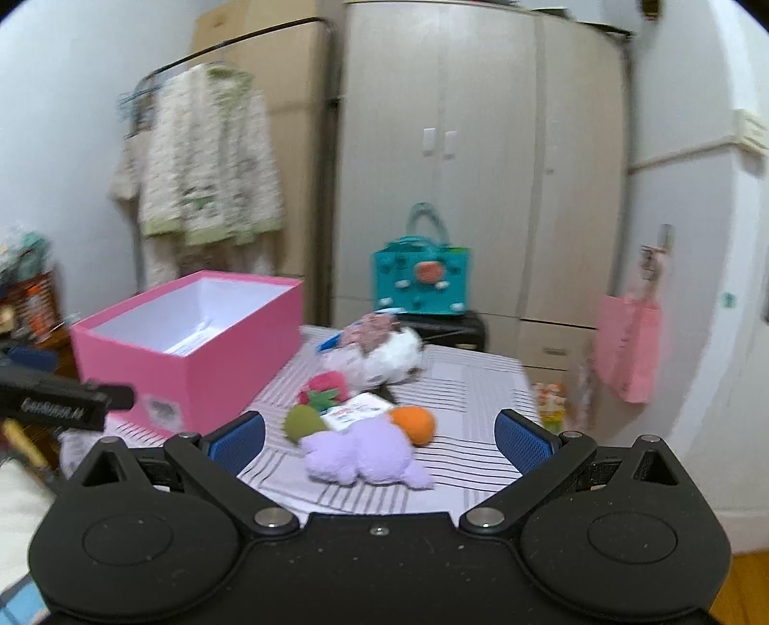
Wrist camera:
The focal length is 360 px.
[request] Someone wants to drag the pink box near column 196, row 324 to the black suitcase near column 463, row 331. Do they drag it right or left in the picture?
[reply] right
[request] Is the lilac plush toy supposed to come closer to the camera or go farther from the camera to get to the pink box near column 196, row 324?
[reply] farther
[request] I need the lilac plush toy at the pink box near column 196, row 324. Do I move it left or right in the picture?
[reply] left
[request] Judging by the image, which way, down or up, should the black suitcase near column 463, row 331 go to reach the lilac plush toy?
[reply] down
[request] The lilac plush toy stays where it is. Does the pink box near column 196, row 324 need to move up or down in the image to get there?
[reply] down
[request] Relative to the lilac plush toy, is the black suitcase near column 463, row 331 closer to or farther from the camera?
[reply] farther
